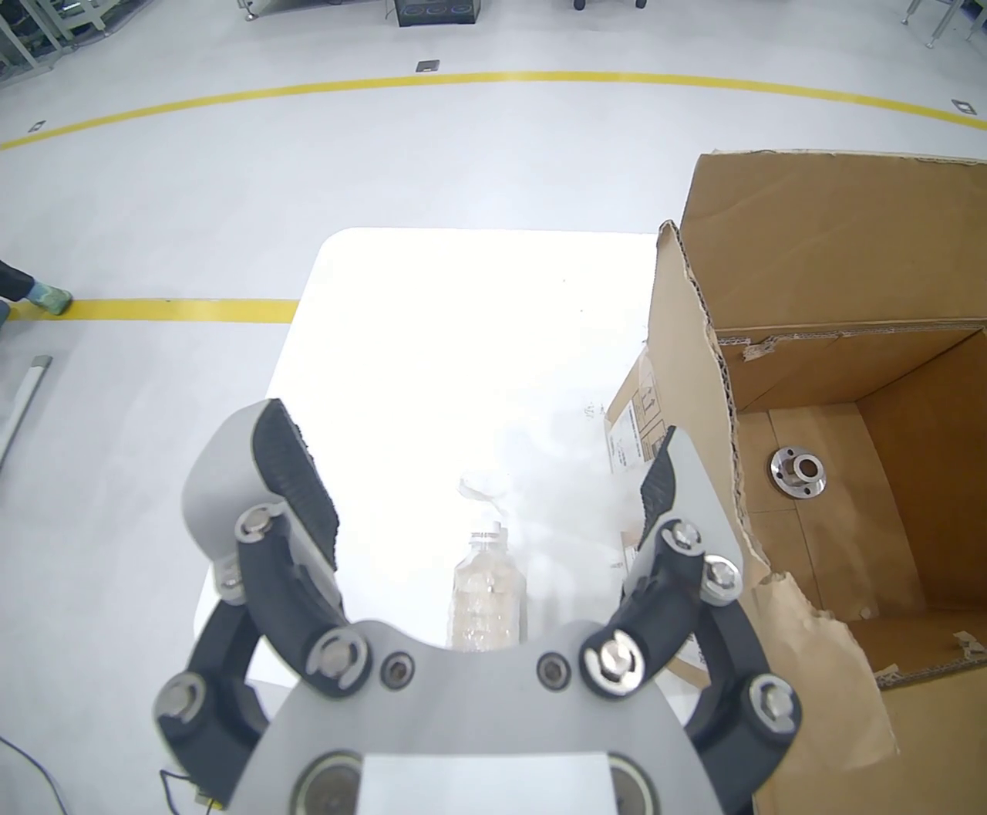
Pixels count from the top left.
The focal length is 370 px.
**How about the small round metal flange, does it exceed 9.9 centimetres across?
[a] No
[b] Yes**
[a]

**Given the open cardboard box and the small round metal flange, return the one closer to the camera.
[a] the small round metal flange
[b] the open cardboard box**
[b]

